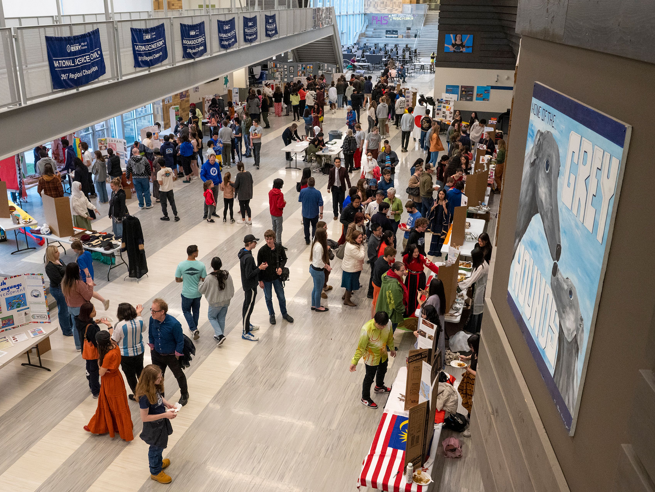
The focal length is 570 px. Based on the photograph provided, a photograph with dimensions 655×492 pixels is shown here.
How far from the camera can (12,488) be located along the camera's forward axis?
6.04m

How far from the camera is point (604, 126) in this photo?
85.3 inches

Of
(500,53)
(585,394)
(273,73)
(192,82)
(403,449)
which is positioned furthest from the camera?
(273,73)

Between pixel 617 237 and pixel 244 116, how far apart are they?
19.0 meters

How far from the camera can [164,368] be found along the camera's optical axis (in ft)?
23.2

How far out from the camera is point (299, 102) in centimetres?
2445

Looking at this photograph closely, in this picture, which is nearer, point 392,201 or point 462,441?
point 462,441

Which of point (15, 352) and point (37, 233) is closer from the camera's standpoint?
point (15, 352)

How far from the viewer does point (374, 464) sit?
555 cm

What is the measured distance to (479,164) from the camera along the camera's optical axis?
13501 millimetres

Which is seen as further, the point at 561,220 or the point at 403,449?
the point at 403,449

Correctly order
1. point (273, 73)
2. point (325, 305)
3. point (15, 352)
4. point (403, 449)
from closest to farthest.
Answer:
1. point (403, 449)
2. point (15, 352)
3. point (325, 305)
4. point (273, 73)

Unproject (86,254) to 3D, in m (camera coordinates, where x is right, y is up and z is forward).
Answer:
(-3.58, -0.13, 8.48)

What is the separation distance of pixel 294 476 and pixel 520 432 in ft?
12.0

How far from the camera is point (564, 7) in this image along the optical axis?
2.64 m

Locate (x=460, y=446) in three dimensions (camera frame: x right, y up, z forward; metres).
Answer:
(1.50, -2.27, 6.51)

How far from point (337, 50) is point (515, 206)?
31185 millimetres

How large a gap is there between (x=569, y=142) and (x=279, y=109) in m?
24.5

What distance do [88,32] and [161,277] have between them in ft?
14.1

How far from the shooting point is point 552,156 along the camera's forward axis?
274 cm

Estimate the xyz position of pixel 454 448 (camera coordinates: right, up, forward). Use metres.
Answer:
(1.42, -2.27, 6.43)

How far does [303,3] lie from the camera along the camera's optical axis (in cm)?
3290

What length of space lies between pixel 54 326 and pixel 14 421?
1.58m
